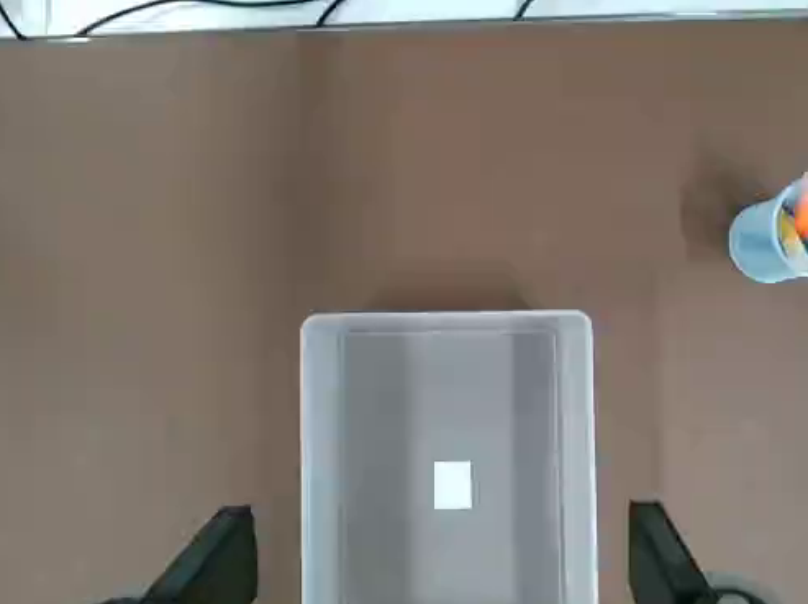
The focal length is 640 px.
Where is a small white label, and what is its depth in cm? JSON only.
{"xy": [453, 475], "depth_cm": 60.7}
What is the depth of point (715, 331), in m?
0.628
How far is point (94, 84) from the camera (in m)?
0.626
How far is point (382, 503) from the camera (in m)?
0.603
